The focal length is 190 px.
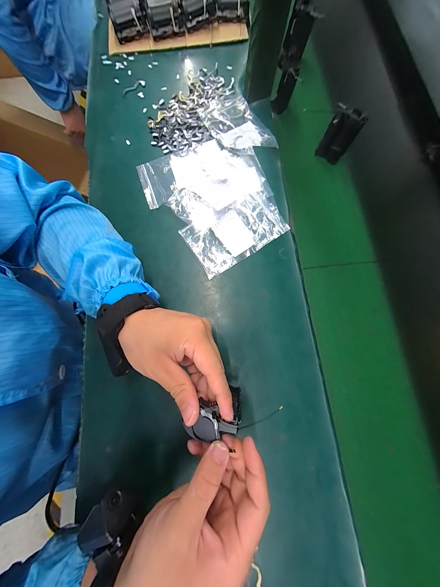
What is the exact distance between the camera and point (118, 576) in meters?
0.16

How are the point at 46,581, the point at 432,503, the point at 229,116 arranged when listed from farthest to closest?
the point at 229,116 > the point at 432,503 > the point at 46,581

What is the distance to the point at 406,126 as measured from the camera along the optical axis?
483 millimetres

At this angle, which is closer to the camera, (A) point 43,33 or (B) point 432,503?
(B) point 432,503

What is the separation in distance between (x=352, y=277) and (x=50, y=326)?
43.9 centimetres

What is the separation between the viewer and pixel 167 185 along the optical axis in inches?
13.03

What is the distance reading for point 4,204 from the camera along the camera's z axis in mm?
204

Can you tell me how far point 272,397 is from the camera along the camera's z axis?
26.9cm

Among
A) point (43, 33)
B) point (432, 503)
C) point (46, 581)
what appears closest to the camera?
point (46, 581)

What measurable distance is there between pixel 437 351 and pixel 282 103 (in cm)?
70.7

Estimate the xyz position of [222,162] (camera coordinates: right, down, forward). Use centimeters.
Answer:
(0.5, -22.7, 33.3)

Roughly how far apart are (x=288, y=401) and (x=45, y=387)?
0.997 feet

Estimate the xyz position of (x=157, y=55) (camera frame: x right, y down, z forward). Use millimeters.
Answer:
(-131, -498, 400)

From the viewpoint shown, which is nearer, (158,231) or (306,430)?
(306,430)

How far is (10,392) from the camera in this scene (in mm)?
191

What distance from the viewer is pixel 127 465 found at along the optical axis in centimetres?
25.1

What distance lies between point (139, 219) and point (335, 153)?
1.241ft

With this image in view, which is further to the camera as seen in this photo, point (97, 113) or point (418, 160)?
point (418, 160)

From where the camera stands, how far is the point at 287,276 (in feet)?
0.99

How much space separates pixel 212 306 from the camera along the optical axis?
0.972 ft

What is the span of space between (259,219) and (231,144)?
14.9cm

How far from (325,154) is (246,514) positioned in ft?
1.70

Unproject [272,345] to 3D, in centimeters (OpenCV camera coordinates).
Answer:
(7.7, 7.6, 28.2)
